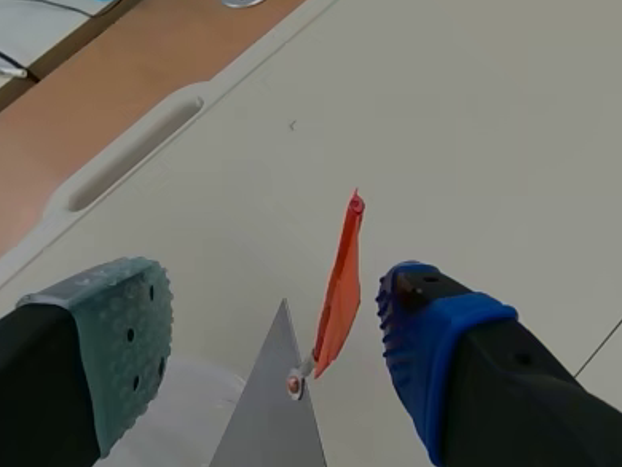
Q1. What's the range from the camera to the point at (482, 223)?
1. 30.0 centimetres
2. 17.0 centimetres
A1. 1. 30.0 centimetres

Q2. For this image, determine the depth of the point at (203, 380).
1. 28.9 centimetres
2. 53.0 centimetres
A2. 1. 28.9 centimetres

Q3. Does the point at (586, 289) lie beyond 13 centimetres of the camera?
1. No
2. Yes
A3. 2. Yes

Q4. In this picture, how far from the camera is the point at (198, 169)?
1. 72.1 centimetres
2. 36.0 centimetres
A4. 2. 36.0 centimetres

